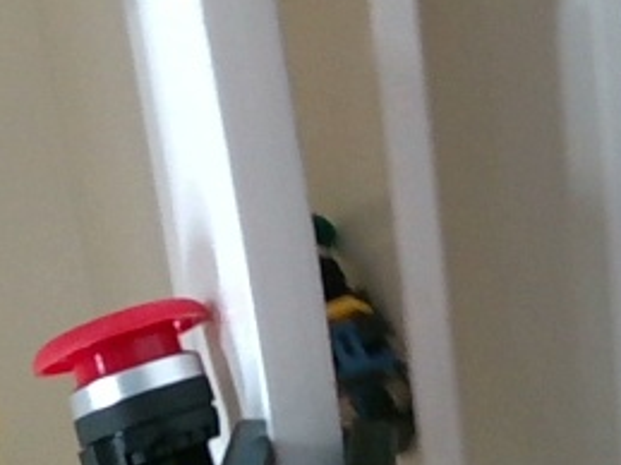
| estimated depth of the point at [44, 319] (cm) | 27 |
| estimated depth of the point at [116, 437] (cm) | 17 |
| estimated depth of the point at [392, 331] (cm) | 27 |
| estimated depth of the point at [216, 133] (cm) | 16 |
